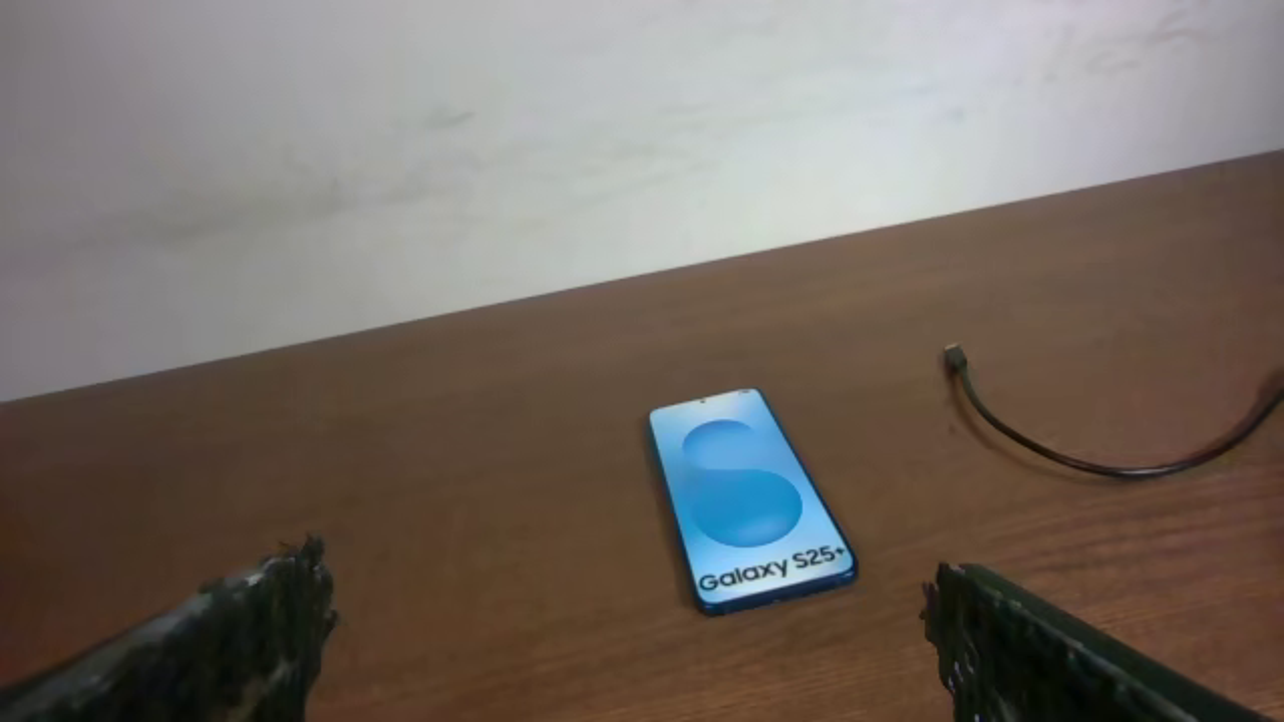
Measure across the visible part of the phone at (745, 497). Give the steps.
True size ≈ 7.4 cm
Opposite edges: (674, 517), (809, 481)
Size in the image = √((809 − 674)² + (517 − 481)²) = 140 px
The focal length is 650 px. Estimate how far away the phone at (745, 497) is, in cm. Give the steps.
Depth = focal length × true size ÷ size in the image = 650 × 7.4 ÷ 140 = 34.4 cm
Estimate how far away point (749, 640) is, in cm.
27.7
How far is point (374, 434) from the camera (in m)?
0.464
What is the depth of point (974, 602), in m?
0.088
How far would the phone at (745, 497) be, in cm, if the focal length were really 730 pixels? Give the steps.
Depth = focal length × true size ÷ size in the image = 730 × 7.4 ÷ 140 = 38.6 cm
